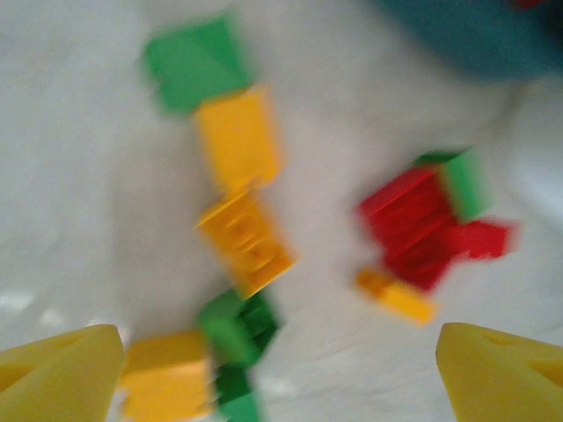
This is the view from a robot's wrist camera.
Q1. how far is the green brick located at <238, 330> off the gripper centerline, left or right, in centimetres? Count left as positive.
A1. +2

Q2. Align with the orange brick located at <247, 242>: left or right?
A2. left

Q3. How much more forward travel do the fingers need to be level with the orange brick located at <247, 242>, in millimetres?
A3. 84

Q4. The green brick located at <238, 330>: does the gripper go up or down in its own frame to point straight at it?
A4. down

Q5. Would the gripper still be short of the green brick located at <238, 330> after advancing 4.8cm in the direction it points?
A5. yep

